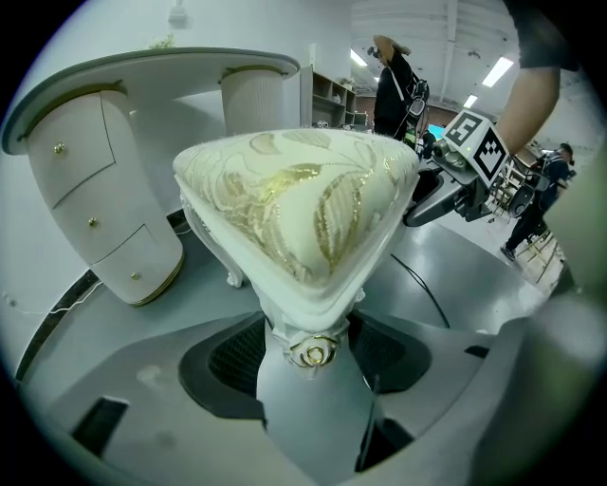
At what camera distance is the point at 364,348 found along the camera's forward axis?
0.071 meters

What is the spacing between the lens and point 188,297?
410mm

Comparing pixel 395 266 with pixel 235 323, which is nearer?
pixel 235 323

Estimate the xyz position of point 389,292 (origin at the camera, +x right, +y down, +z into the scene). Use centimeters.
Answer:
(27.7, 16.6, 42.1)

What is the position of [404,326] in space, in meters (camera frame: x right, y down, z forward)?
(0.053, 0.044, 0.061)

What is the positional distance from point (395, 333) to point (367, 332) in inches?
0.70

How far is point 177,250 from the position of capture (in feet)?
1.666

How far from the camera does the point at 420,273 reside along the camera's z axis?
46.2cm

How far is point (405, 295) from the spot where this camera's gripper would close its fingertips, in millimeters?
460

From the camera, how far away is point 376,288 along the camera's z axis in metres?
0.436

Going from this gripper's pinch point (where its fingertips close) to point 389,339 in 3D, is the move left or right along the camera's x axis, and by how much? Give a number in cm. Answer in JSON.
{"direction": "right", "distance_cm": 3.2}

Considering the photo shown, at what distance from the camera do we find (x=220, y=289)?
43.6 cm

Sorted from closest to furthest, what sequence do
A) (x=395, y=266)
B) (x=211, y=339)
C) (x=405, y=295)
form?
(x=211, y=339)
(x=405, y=295)
(x=395, y=266)

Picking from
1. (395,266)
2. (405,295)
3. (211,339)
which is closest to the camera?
(211,339)

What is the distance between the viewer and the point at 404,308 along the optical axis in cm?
37.9

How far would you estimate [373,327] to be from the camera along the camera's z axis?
67 mm

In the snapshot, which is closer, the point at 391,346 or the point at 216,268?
the point at 391,346

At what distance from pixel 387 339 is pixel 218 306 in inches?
19.24

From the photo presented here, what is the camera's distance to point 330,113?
127.1 cm

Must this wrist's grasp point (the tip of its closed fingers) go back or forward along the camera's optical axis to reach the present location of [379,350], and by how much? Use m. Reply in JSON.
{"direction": "back", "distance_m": 0.049}

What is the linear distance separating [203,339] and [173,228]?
1074 mm

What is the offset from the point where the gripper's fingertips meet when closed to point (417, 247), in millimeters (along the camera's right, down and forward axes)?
(511, -32, 454)

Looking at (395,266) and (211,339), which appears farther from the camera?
(395,266)

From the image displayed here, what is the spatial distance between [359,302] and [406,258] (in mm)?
302

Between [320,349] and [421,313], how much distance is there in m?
0.496

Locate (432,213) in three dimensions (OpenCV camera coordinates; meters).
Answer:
(0.167, -0.039, 0.151)

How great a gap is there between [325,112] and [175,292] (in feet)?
6.316
